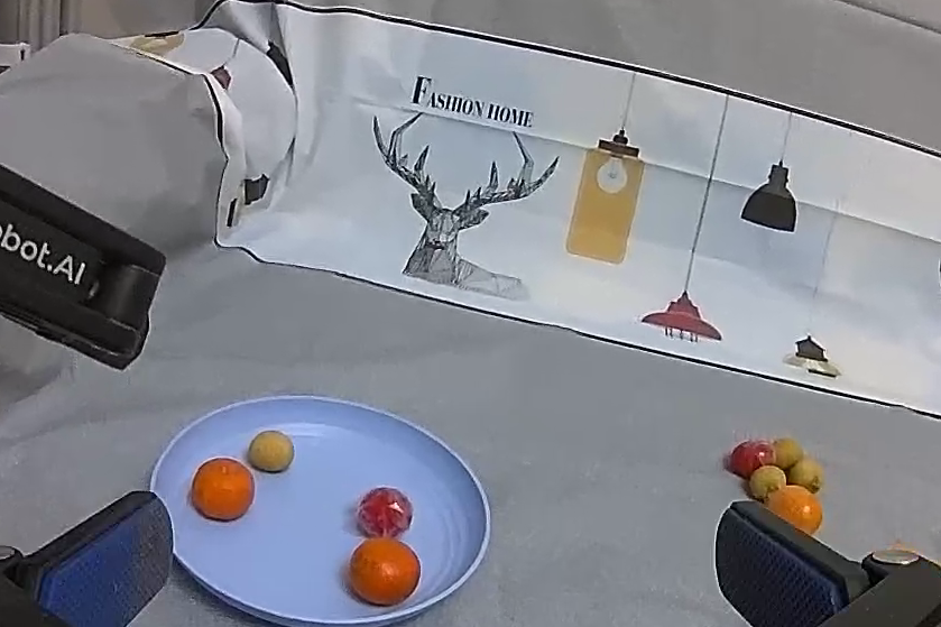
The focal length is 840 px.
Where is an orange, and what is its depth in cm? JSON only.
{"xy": [383, 570], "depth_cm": 42.7}
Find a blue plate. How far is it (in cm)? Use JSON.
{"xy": [276, 564], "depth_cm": 44.5}
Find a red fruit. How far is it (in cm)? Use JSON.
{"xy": [383, 514], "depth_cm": 47.1}
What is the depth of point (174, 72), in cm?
69.9
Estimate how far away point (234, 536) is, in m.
0.46
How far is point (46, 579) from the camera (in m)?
0.09
